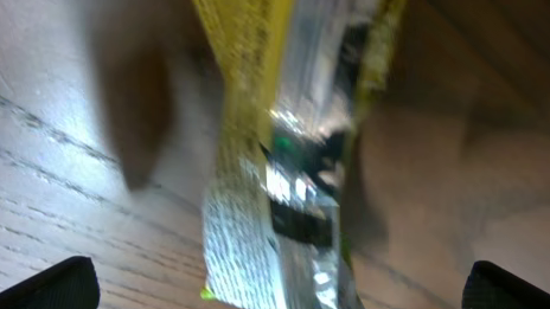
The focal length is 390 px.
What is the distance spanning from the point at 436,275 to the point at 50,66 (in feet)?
0.487

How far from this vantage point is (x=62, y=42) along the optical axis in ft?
0.297

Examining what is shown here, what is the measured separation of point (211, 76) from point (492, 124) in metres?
0.088

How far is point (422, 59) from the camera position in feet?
0.346

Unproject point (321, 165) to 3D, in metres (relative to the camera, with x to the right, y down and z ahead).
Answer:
(0.008, 0.002, 0.067)

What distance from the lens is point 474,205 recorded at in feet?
0.443

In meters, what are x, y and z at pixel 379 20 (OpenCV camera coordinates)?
(0.017, -0.022, 0.061)

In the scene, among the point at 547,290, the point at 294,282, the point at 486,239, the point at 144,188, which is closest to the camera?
the point at 294,282

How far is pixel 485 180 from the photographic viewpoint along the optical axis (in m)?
0.130

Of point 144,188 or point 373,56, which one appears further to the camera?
point 144,188

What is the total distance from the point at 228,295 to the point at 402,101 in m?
0.076

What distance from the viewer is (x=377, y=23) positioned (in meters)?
0.061

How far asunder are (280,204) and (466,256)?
0.109 m

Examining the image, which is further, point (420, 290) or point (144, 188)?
point (420, 290)

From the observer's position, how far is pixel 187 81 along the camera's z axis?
3.90 inches

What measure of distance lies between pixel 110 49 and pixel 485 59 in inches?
3.99

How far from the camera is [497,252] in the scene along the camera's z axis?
0.149 metres

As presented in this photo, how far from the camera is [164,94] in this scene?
0.100 metres

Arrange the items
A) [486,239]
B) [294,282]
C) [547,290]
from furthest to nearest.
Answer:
[547,290] → [486,239] → [294,282]

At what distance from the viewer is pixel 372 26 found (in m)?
0.061

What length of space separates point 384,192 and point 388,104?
0.031 m

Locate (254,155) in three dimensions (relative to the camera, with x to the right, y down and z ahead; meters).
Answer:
(-0.004, 0.000, 0.070)

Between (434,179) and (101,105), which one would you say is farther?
(434,179)
